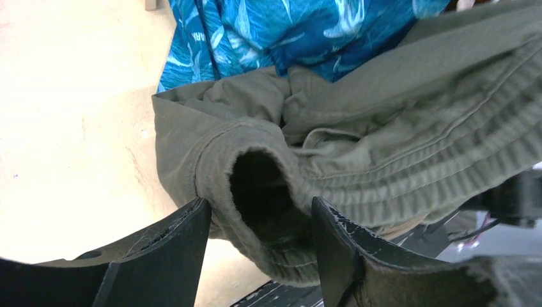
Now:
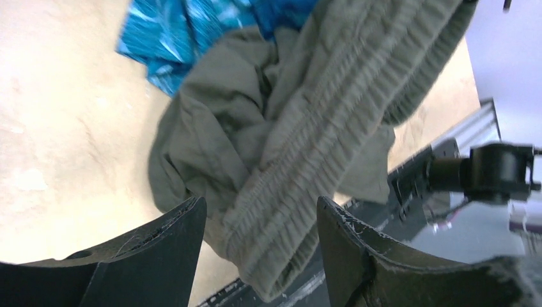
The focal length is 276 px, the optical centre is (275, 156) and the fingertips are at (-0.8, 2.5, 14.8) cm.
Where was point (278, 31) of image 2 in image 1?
[291, 69]
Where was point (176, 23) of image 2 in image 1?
[204, 69]
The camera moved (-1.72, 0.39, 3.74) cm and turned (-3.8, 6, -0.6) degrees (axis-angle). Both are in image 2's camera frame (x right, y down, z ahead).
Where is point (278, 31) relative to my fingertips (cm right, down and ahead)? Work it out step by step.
In image 1: (291, 69)
Lens distortion: small
With the camera's turn undone = (291, 69) rotated by (3.8, -6, 0.6) degrees = (263, 49)
Shift in y = 49 − 31 = 18 px
Pixels from centre = 49 − 156 = -107 px
Depth = (focal length × move down − pixels from centre × move ahead) ÷ shift = (276 × 0.39 − (-107) × 3.74) ÷ 18 = (107.64 − (-400.18)) ÷ 18 = 507.82 ÷ 18 = 28.2 cm
Right of the camera = (x − centre x) × depth ÷ focal length = (278 − 275) × 28.2 ÷ 276 = 0.3 cm
Down from the camera = (y − centre y) × depth ÷ focal length = (31 − 156) × 28.2 ÷ 276 = -12.8 cm
From the fingertips = (right, down, depth) − fingertips = (0.3, -12.8, 28.2) − (-0.8, 2.5, 14.8) = (1.1, -15.3, 13.4) cm
Between the fingers? no
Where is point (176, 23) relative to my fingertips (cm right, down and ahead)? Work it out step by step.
In image 1: (204, 69)
Lens distortion: small
With the camera's turn undone = (204, 69) rotated by (3.8, -6, 0.6) degrees = (171, 44)
Shift in y = 44 − 23 = 21 px
Pixels from centre = 44 − 156 = -112 px
Depth = (focal length × move down − pixels from centre × move ahead) ÷ shift = (276 × 0.39 − (-112) × 3.74) ÷ 21 = (107.64 − (-418.88)) ÷ 21 = 526.52 ÷ 21 = 25.1 cm
Right of the camera = (x − centre x) × depth ÷ focal length = (176 − 275) × 25.1 ÷ 276 = -9.0 cm
Down from the camera = (y − centre y) × depth ÷ focal length = (23 − 156) × 25.1 ÷ 276 = -12.1 cm
From the fingertips = (right, down, depth) − fingertips = (-9.0, -12.1, 25.1) − (-0.8, 2.5, 14.8) = (-8.2, -14.6, 10.3) cm
Between the fingers? no
